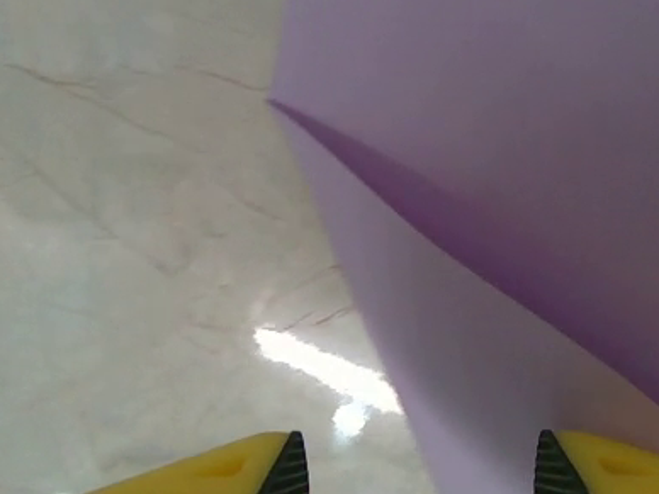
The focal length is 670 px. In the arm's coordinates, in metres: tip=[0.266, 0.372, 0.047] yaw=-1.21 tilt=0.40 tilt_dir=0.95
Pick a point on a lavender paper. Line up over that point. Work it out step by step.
Lavender paper: at (605, 60)
Going straight down, the gripper lands at: (458, 384)
Error right in the image ~ 0.025 m
Error up in the image ~ 0.057 m
Image right, in the arm's axes = (cos(yaw), sin(yaw)) = (cos(-1.21), sin(-1.21)) = (0.353, -0.936)
Image up, in the arm's axes = (-sin(yaw), cos(yaw)) = (0.936, 0.353)
Move = error right * image right + error up * image up = 0.025 * (0.353, -0.936) + 0.057 * (0.936, 0.353) = (0.062, -0.003) m
New position = tip + move = (0.266, 0.372) + (0.062, -0.003) = (0.328, 0.369) m
Distance to move = sqrt(0.062**2 + (-0.003)**2) = 0.062 m
Already lined up (within 0.02 m)? 0.062 >= 0.02, so no
